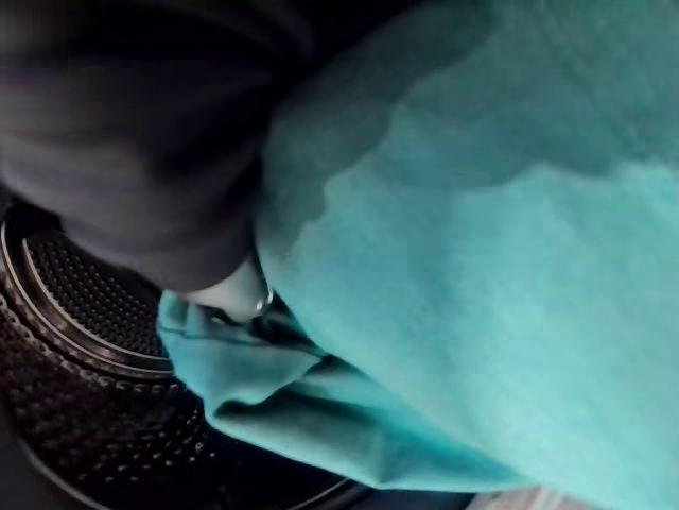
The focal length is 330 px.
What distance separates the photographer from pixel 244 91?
0.071 m

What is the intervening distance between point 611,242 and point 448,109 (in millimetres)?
44

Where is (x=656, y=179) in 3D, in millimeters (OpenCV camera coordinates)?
(61, -18, 62)

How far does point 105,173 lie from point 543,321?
102 millimetres

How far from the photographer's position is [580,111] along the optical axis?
0.214ft

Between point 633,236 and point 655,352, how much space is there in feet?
0.078

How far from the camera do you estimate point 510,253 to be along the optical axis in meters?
0.078

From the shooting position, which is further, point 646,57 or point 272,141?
point 272,141

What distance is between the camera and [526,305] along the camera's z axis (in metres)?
0.080

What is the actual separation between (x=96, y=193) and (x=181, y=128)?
25 millimetres

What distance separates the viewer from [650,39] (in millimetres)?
63

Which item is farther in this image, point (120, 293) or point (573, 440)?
point (120, 293)

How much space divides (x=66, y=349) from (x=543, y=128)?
2.076 ft

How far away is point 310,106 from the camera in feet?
0.283

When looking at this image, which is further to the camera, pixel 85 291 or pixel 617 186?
pixel 85 291

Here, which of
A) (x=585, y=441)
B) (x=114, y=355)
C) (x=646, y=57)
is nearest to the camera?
(x=646, y=57)

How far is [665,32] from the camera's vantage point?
6.9 cm

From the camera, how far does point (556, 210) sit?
71mm

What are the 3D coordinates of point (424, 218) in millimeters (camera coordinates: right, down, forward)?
(23, -14, 82)

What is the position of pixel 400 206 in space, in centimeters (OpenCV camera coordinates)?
(1.7, -1.7, 8.3)

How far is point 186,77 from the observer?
61 millimetres

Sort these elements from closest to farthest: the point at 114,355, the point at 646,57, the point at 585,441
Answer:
1. the point at 646,57
2. the point at 585,441
3. the point at 114,355

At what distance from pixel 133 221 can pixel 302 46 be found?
5.6cm
